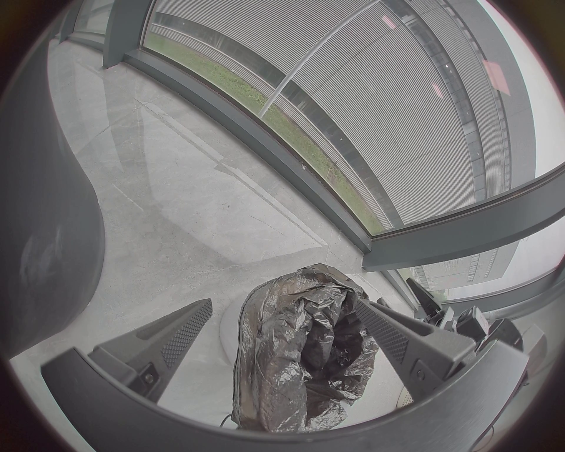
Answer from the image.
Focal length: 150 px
est. distance the surface at [361, 243] to the surface at [236, 266] (inches) = 22
the surface at [178, 160] vs the surface at [273, 118] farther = surface at [273, 118]
larger camera distance the surface at [236, 266] or the surface at [373, 247] = surface at [373, 247]
